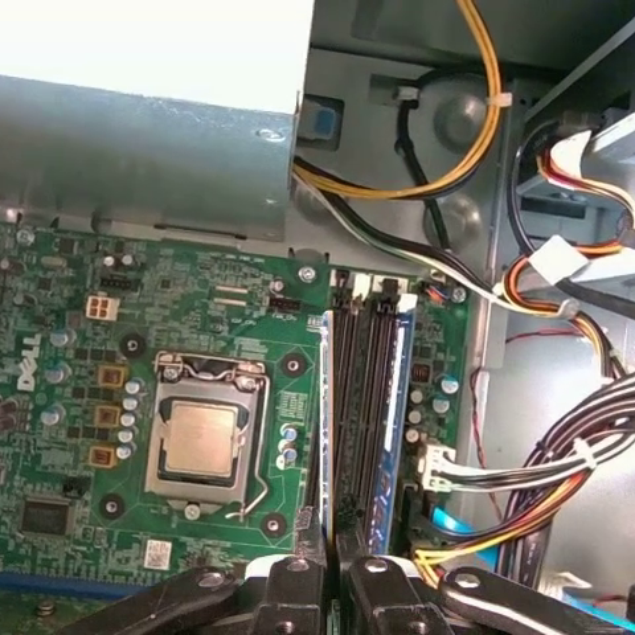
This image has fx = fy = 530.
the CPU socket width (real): 50 mm
